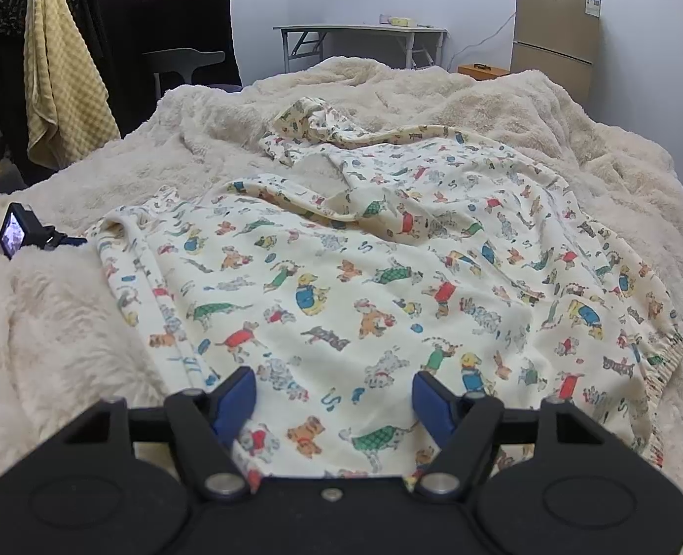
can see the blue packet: no
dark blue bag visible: no
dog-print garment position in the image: (370,276)
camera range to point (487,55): 1.68 metres
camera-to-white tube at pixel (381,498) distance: not found
